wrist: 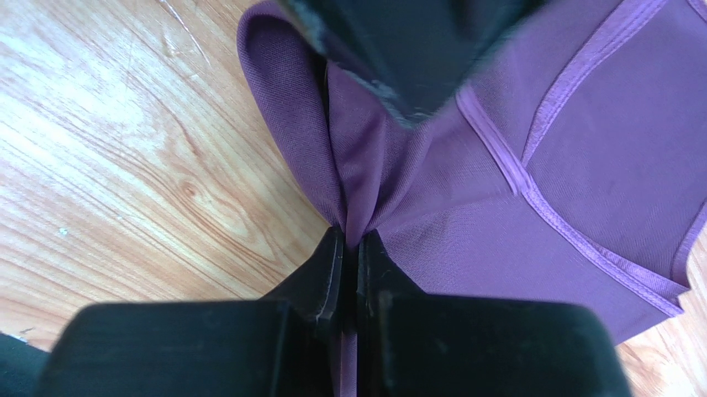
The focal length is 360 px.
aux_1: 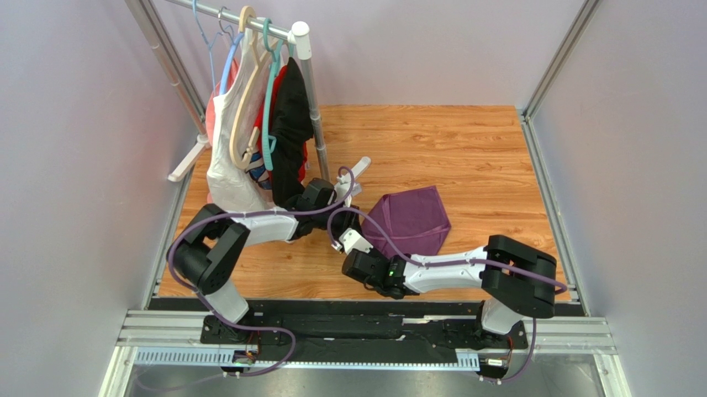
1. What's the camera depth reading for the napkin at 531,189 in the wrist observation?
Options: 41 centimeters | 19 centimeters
19 centimeters
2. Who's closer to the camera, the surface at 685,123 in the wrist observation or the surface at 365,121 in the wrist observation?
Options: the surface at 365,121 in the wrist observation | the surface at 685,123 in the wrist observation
the surface at 365,121 in the wrist observation
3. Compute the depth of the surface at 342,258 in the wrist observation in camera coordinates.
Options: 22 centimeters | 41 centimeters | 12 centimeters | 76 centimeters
12 centimeters
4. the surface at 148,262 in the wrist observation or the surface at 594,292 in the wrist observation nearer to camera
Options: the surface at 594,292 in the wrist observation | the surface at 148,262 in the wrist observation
the surface at 148,262 in the wrist observation
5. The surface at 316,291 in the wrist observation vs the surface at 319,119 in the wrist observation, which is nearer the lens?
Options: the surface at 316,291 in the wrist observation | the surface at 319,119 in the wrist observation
the surface at 316,291 in the wrist observation
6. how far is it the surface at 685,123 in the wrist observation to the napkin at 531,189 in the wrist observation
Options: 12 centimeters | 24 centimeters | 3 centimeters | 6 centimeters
12 centimeters
